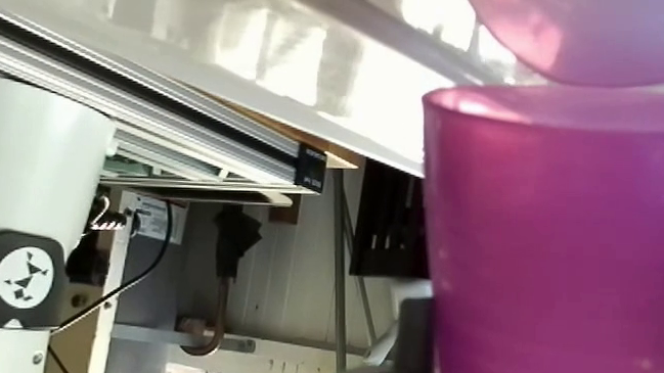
1. More than 0.05 m between the camera and the purple cup located at <606, 240>?
A: Yes
B: No
A
2. How far does the surface at <261, 254> lie from the point of view of this shot?
A: 2.136 m
B: 4.674 m
C: 3.160 m
A
3. Depth reading at the surface at <337, 33>?
A: 0.383 m
B: 0.185 m
B
4. In this picture, how far from the camera is the surface at <279, 320>?
A: 9.162 m
B: 2.068 m
C: 19.284 m
D: 4.353 m
B
5. Which sits further from the lens, the surface at <86, 92> or the surface at <132, 283>?
A: the surface at <86, 92>
B: the surface at <132, 283>
B
6. how far away is the surface at <611, 94> from the camera in this shot
A: 0.382 m
B: 0.081 m
C: 0.175 m
D: 0.037 m
C
7. What's the z-distance of the surface at <335, 218> from the camera?
A: 0.689 m
B: 1.128 m
C: 1.847 m
C
